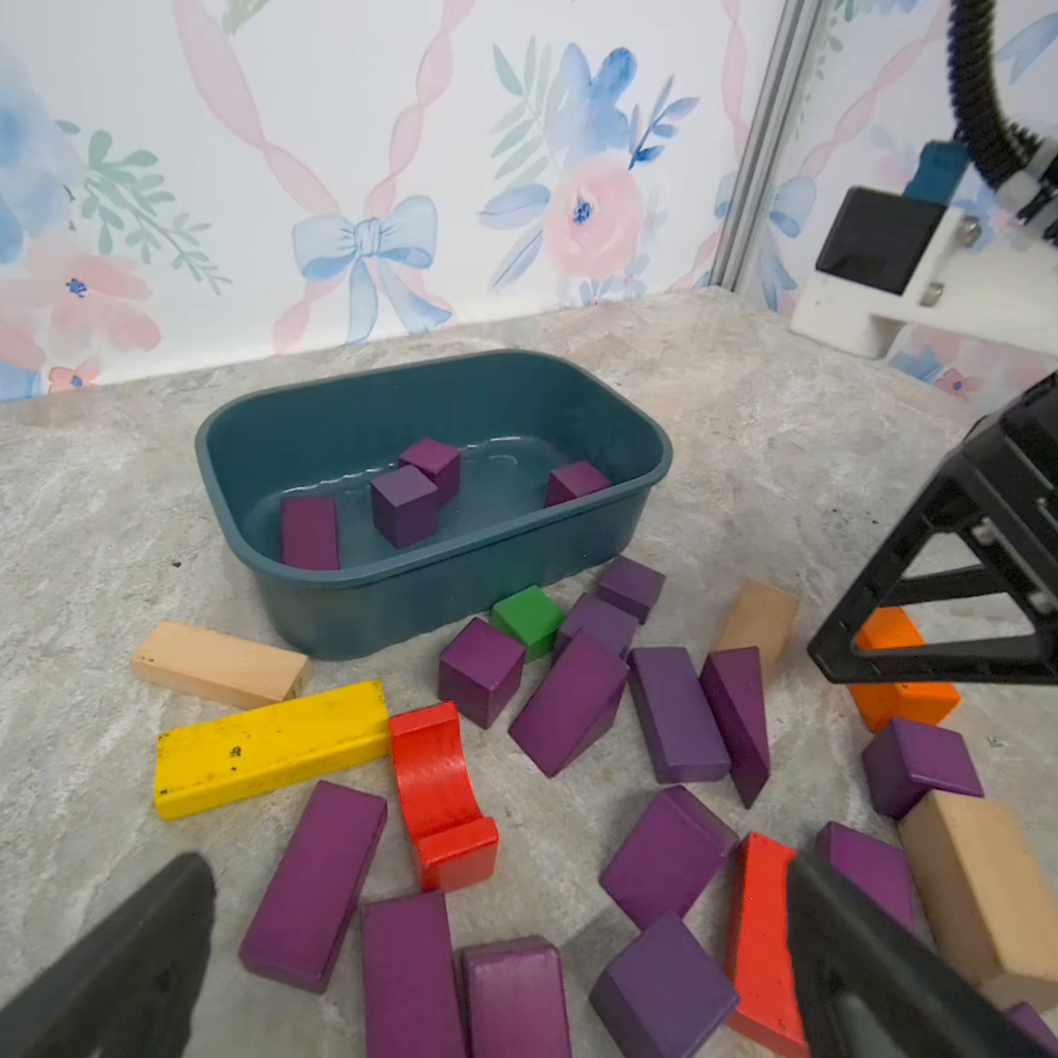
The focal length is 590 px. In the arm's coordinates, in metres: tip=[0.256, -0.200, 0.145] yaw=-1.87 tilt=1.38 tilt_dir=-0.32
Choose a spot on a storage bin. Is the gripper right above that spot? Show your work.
Storage bin: pixel (427, 595)
Where the gripper would land: below the picture
Error right in the picture ≈ -0.028 m
Error up in the picture ≈ 0.158 m
Picture right, in the arm's axes = (cos(yaw), sin(yaw)) = (cos(-1.87), sin(-1.87)) = (-0.295, -0.956)
Picture up, in the arm's axes = (-sin(yaw), cos(yaw)) = (0.956, -0.295)
Move = error right * picture right + error up * picture up = -0.028 * (-0.295, -0.956) + 0.158 * (0.956, -0.295) = (0.159, -0.020) m
Goal = tip + move = (0.256, -0.200) + (0.159, -0.020) = (0.415, -0.220) m
Length of the move = sqrt(0.159^2 + (-0.020)^2) = 0.160 m
Lined up (within 0.02 m)? 0.160 >= 0.02, so no
